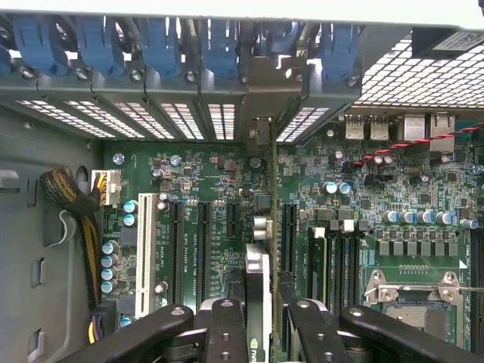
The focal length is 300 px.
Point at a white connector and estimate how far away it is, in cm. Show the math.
Pixel: (113, 177)
Edge pixels: (106, 170), (106, 205)
Size in the image = 205 − 170 = 35 px
Actual size ≈ 2.3 cm
Distance from the camera = focal length × actual size ÷ size in the image = 300 × 2.3 ÷ 35 = 19.7 cm
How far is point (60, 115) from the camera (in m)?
0.144
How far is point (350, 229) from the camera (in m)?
0.201
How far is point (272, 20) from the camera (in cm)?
7.4
